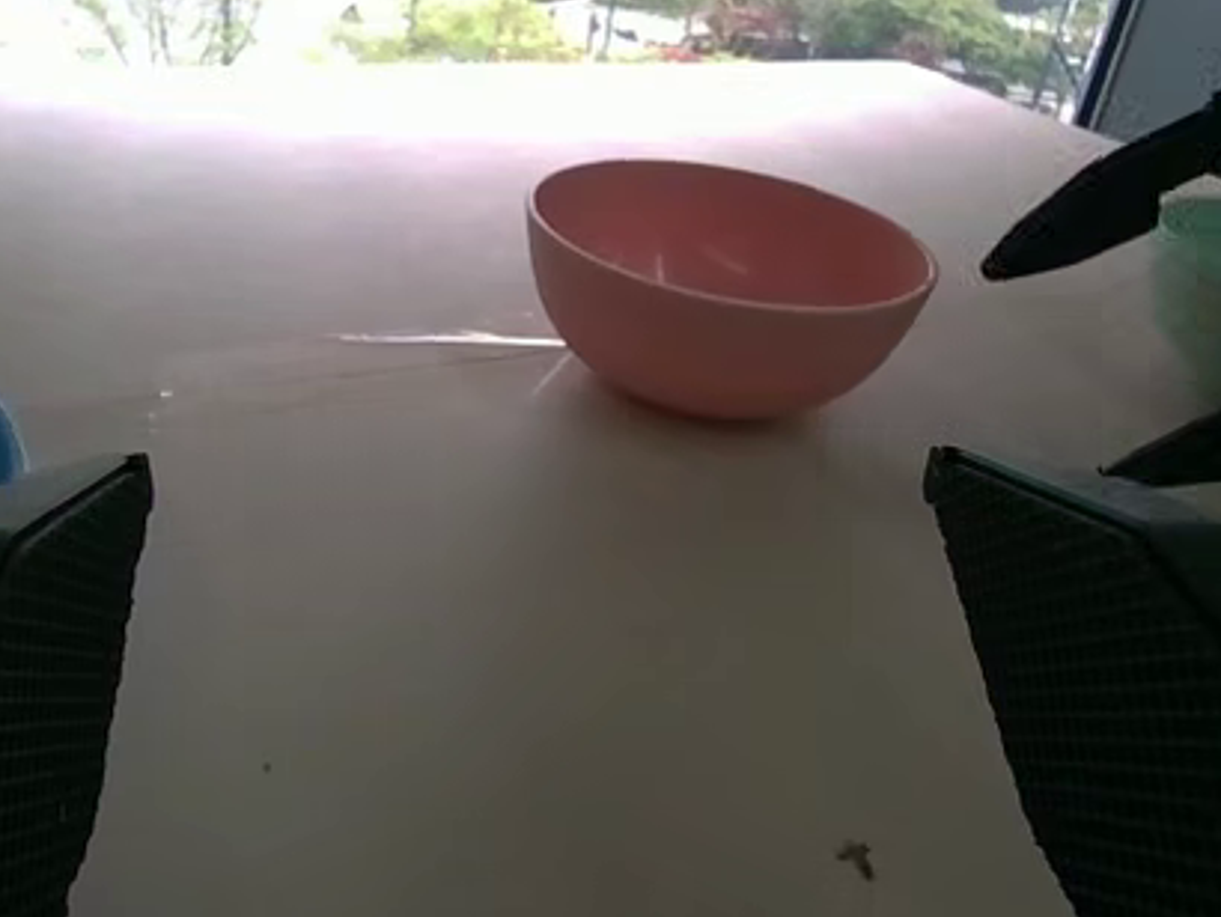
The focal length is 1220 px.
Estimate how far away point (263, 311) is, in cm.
41.3
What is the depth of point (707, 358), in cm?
34.4
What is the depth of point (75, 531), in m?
0.085
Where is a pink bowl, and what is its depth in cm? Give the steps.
Pixel: (748, 320)
Endpoints: (530, 255), (907, 331)
Apparent span = √((907 - 530)² + (331 - 255)²) = 385 px
Physical span ≈ 11.0 cm
Depth = focal length × physical span / apparent span = 1220 × 11.0 / 385 = 34.9 cm
